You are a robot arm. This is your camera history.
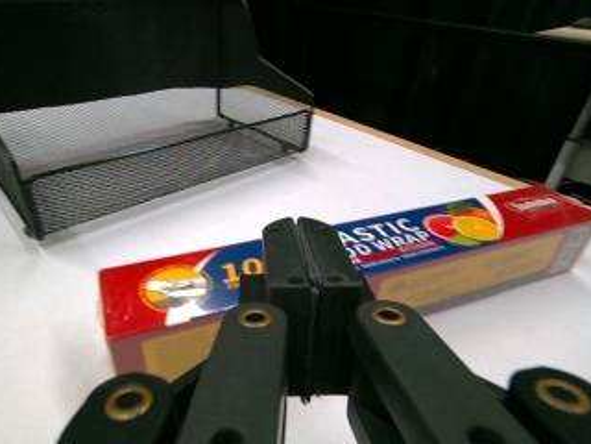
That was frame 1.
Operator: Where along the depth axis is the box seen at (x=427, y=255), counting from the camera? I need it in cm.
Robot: I'd estimate 24 cm.
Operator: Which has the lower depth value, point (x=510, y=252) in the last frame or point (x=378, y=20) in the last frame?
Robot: Point (x=510, y=252) in the last frame is nearer.
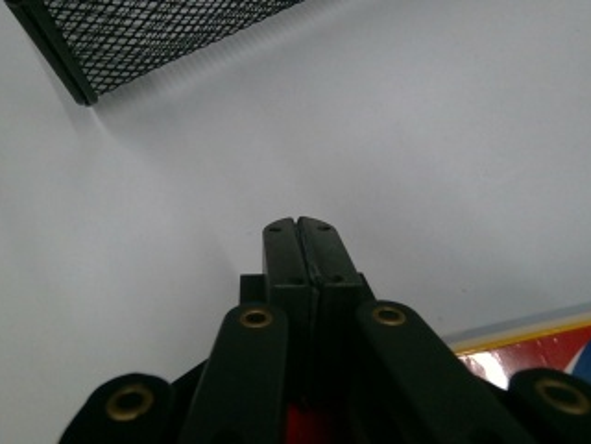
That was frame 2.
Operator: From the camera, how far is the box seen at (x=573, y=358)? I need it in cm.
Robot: Roughly 12 cm.
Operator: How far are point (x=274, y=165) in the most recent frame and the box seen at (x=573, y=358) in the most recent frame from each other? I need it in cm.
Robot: It comes to 11 cm.
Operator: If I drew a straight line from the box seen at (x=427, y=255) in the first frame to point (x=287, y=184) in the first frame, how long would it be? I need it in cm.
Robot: 21 cm or so.
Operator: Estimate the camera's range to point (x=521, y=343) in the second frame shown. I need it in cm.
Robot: Estimated at 12 cm.
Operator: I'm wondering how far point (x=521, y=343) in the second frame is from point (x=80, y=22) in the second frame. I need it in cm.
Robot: roughly 16 cm
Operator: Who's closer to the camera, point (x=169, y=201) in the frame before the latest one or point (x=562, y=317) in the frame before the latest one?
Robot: Point (x=562, y=317) in the frame before the latest one is the nearer one.
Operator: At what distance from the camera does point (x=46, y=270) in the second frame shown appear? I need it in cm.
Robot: It's roughly 14 cm from the lens.
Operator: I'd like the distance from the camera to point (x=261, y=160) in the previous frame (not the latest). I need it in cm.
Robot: Point (x=261, y=160) in the previous frame (not the latest) sits about 43 cm away.
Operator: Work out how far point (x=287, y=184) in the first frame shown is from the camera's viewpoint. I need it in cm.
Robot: It's about 42 cm away.
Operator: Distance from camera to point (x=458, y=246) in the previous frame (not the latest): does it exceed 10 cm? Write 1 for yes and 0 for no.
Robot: 1
